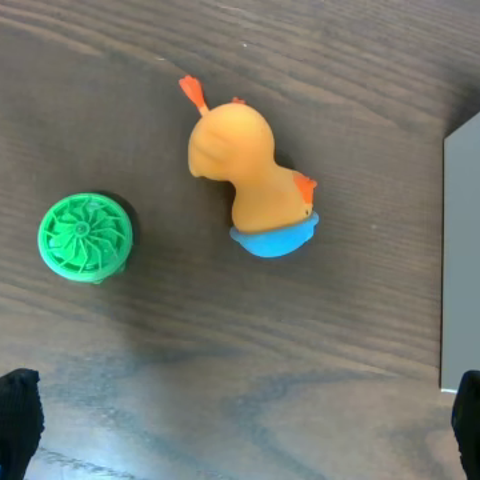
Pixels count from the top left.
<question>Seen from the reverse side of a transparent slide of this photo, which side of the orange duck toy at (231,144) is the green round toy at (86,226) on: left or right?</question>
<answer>Right.</answer>
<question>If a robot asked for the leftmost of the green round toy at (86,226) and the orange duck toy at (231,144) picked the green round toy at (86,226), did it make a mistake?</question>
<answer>No.</answer>
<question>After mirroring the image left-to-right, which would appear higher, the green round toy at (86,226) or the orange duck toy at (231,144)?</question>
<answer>The orange duck toy.</answer>
